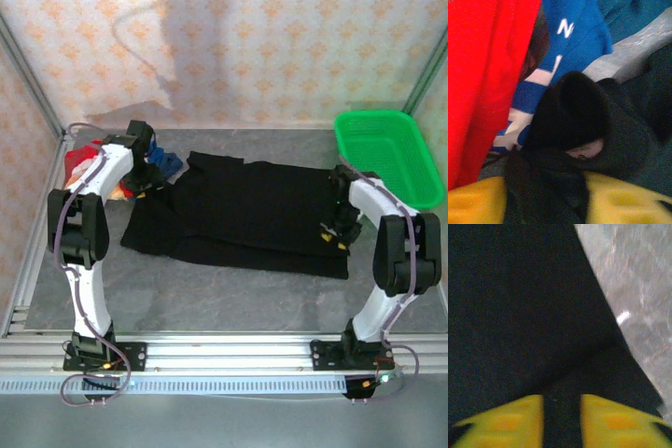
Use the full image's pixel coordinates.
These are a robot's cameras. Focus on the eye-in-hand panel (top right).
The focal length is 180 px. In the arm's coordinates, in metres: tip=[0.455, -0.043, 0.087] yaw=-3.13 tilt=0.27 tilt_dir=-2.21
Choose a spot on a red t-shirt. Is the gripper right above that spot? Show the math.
Red t-shirt: at (452, 93)
Going straight down, the gripper lands at: (541, 180)
Error right in the picture ≈ -0.032 m
Error up in the picture ≈ 0.048 m
Picture right, in the arm's axes = (cos(yaw), sin(yaw)) = (cos(-3.13), sin(-3.13)) = (-1.000, -0.012)
Picture up, in the arm's axes = (-sin(yaw), cos(yaw)) = (0.012, -1.000)
Move = error right * picture right + error up * picture up = -0.032 * (-1.000, -0.012) + 0.048 * (0.012, -1.000) = (0.033, -0.048) m
Goal = tip + move = (0.455, -0.043) + (0.033, -0.048) = (0.488, -0.091) m
Distance to move = sqrt(0.033^2 + (-0.048)^2) = 0.058 m
Lined up (within 0.02 m)? 0.058 >= 0.02, so no
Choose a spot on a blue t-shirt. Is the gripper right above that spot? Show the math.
Blue t-shirt: at (578, 42)
Going straight down, the gripper lands at: (541, 180)
Error right in the picture ≈ 0.029 m
Error up in the picture ≈ 0.070 m
Picture right, in the arm's axes = (cos(yaw), sin(yaw)) = (cos(-3.13), sin(-3.13)) = (-1.000, -0.012)
Picture up, in the arm's axes = (-sin(yaw), cos(yaw)) = (0.012, -1.000)
Move = error right * picture right + error up * picture up = 0.029 * (-1.000, -0.012) + 0.070 * (0.012, -1.000) = (-0.028, -0.070) m
Goal = tip + move = (0.455, -0.043) + (-0.028, -0.070) = (0.427, -0.113) m
Distance to move = sqrt((-0.028)^2 + (-0.070)^2) = 0.075 m
Lined up (within 0.02 m)? 0.075 >= 0.02, so no
